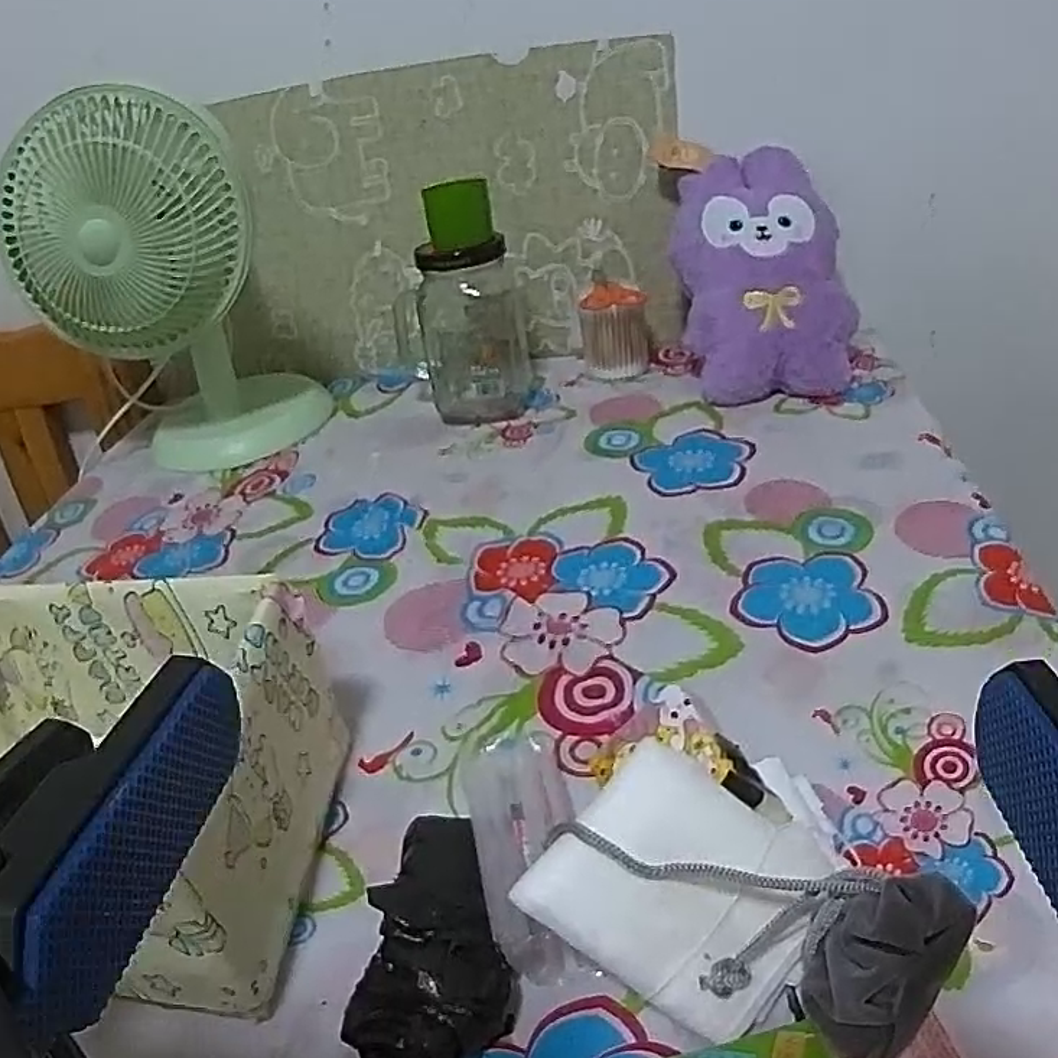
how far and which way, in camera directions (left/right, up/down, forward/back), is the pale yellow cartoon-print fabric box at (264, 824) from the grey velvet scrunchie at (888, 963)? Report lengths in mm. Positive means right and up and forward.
[-199, 3, 76]

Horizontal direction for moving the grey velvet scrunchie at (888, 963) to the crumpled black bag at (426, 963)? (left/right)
left

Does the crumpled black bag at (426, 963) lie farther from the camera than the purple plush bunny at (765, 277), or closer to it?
closer

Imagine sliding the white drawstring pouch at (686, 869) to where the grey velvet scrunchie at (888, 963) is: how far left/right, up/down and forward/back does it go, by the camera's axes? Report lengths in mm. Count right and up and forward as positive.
[53, -12, -43]

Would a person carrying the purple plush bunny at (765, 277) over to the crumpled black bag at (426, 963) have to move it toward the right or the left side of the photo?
left

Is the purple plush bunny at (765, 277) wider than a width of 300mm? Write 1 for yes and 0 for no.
0

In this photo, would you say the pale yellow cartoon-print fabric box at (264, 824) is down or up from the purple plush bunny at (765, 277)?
down

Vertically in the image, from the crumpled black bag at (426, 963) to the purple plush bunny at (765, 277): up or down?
up

